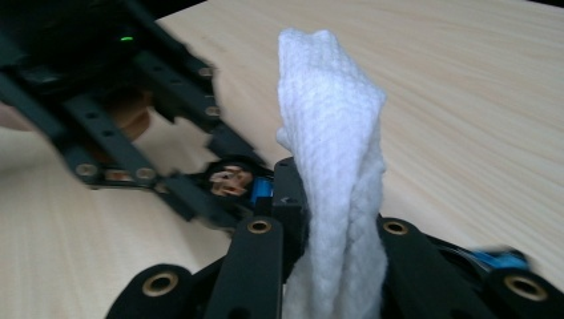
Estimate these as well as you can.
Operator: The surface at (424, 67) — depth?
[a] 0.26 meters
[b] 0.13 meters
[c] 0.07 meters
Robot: a
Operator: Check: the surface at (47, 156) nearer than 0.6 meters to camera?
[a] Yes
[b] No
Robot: a
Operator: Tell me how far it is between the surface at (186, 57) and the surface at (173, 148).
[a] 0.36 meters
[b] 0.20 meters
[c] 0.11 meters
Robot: c
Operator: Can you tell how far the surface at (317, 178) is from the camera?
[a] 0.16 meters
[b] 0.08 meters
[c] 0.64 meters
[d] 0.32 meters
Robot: b
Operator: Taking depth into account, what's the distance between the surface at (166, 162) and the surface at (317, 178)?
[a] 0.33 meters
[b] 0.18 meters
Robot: b
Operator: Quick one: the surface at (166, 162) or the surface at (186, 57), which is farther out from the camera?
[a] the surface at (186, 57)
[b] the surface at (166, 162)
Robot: b
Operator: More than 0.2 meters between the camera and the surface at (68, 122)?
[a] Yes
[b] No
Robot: b
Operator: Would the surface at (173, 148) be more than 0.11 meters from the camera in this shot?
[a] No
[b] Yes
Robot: b
